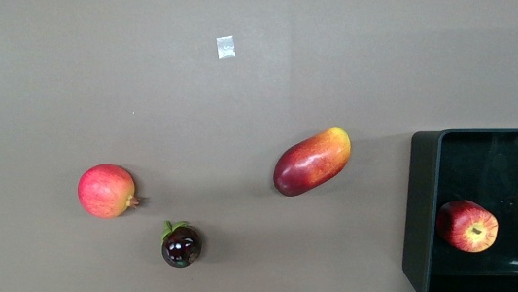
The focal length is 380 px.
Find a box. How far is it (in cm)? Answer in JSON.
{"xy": [487, 167], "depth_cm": 54.6}
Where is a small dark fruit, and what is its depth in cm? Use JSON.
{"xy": [181, 248], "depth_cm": 54.1}
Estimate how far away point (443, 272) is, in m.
0.58
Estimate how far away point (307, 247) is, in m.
0.58
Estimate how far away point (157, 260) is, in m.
0.60
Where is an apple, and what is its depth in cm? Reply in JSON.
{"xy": [464, 222], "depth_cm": 50.1}
